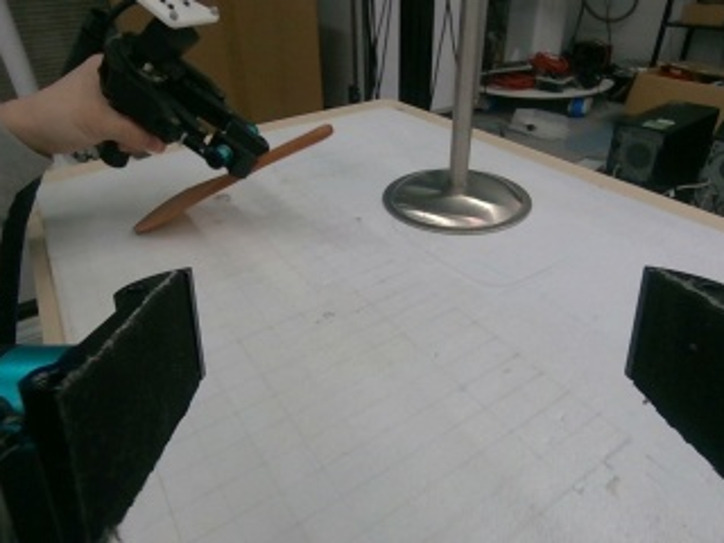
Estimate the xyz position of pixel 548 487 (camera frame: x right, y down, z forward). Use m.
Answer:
(0.089, 0.104, 0.235)

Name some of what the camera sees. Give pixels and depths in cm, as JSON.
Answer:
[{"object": "spatula", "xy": [222, 179], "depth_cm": 45.4}]

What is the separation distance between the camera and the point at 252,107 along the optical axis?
2096 mm

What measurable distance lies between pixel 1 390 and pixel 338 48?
100.21 inches

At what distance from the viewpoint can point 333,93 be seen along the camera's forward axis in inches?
98.65

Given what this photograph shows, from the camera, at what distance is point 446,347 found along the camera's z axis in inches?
12.56

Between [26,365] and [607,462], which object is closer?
[26,365]

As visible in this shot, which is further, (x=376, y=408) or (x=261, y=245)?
(x=261, y=245)

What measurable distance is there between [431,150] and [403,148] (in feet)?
0.120

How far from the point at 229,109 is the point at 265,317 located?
0.199 meters

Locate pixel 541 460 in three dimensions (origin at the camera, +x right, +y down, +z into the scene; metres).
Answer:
(0.091, 0.095, 0.247)

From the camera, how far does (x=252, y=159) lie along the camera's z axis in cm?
41.5

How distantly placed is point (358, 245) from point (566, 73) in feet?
9.837

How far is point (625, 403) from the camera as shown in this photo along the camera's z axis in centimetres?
27.5

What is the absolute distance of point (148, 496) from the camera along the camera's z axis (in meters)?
0.237

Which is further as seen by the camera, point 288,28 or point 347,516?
point 288,28

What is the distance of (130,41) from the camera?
37.3 cm

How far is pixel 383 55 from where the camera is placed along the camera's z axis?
1571mm
